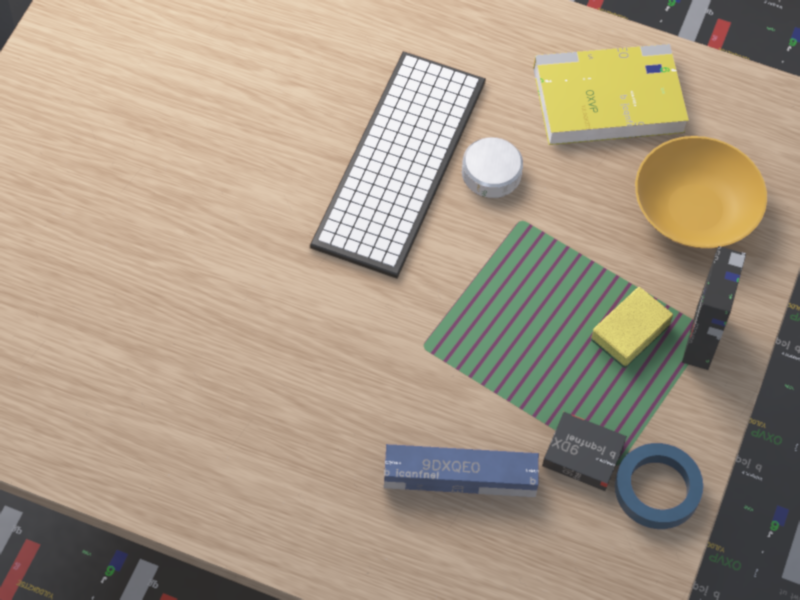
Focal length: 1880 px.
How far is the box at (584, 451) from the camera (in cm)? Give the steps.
Physical size ≈ 8.7 cm
Opposite edges: (552, 438), (615, 463)
Size in the image = √((615 - 552)² + (463 - 438)²) = 68 px
Distance = focal length × physical size / size in the image = 1880 × 8.7 / 68 = 240.5 cm
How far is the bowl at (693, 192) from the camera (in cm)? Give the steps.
Physical size ≈ 18.1 cm
Opposite edges: (636, 192), (766, 192)
Size in the image = 766 - 636 = 130 px
Distance = focal length × physical size / size in the image = 1880 × 18.1 / 130 = 261.8 cm
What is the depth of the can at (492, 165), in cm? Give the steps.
Physical size ≈ 8.8 cm
Opposite edges: (492, 137), (492, 197)
Size in the image = 197 - 137 = 60 px
Distance = focal length × physical size / size in the image = 1880 × 8.8 / 60 = 275.7 cm
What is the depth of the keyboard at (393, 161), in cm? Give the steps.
Physical size ≈ 13.1 cm
Opposite edges: (357, 145), (440, 182)
Size in the image = √((440 - 357)² + (182 - 145)²) = 91 px
Distance = focal length × physical size / size in the image = 1880 × 13.1 / 91 = 270.6 cm
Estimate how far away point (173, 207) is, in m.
2.621
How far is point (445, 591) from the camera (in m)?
2.357
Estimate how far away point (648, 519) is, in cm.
238.8
